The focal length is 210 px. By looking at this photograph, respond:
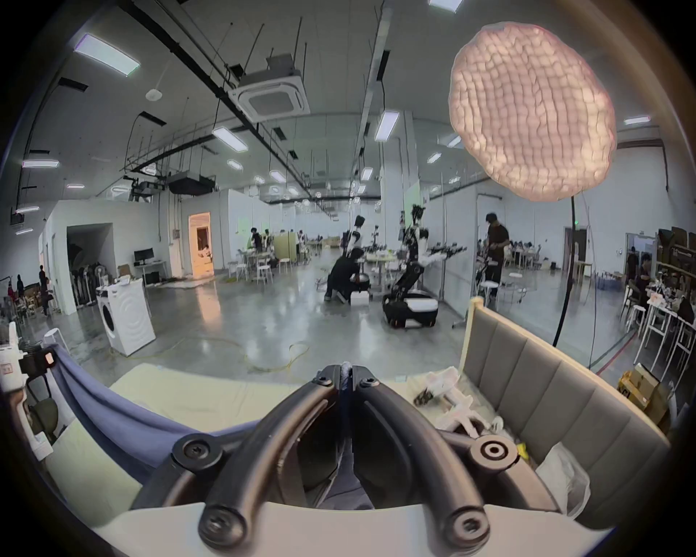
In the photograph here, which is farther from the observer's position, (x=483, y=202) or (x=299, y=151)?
(x=483, y=202)

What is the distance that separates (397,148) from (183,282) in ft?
25.538

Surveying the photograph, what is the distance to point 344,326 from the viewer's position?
2.632 m

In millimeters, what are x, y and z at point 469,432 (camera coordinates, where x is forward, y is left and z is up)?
(447, -377, -479)

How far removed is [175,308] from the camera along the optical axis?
3.186 meters

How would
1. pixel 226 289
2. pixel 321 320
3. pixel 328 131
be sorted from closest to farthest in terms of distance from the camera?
pixel 321 320 → pixel 226 289 → pixel 328 131

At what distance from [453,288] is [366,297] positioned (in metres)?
1.403

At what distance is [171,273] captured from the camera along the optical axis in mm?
5361

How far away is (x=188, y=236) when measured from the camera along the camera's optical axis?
5.714 meters

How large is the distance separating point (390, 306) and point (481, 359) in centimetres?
173.3

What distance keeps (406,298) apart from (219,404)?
228.2 cm

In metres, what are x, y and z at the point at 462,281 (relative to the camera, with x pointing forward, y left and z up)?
(2.558, -1.563, -0.044)

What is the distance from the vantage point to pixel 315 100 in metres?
4.314

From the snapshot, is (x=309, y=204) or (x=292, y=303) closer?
(x=292, y=303)

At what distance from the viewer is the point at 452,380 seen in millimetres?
641

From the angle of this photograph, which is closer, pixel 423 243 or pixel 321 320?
pixel 423 243

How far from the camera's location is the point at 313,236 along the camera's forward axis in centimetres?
699.5

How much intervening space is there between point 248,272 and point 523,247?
435.30 inches

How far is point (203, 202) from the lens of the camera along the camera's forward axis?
18.480ft

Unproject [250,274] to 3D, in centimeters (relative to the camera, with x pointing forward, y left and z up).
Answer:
(584.7, 298.7, 12.5)

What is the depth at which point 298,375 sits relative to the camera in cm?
164.8

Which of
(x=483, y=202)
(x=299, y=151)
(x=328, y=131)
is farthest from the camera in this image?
(x=483, y=202)

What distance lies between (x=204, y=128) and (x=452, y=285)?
7764mm
